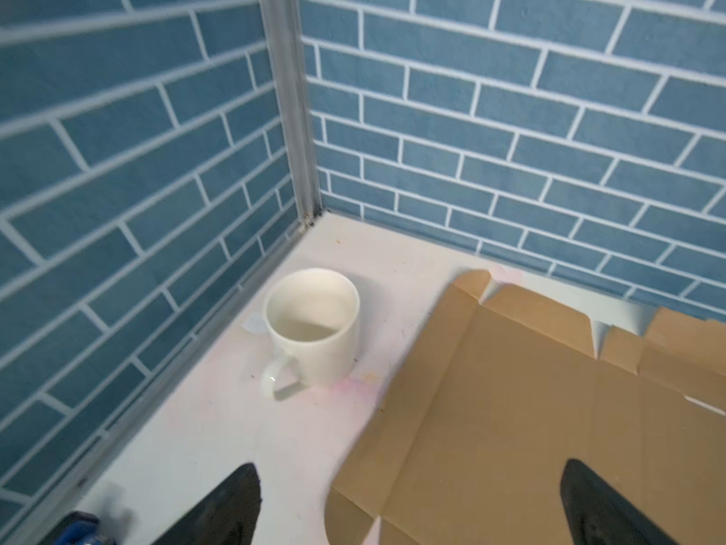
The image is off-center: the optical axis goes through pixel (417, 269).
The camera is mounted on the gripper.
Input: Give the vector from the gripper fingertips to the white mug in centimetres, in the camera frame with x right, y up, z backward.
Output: (-9.7, 4.5, -21.9)
